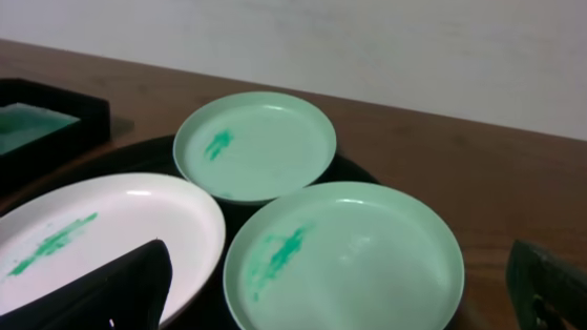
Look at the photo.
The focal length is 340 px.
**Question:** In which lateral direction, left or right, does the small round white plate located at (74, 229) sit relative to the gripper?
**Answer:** left

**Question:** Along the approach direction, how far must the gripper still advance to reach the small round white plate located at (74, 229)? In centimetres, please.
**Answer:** 16.3cm

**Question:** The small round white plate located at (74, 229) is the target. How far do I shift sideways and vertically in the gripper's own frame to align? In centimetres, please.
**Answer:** left 22.6cm and down 11.8cm

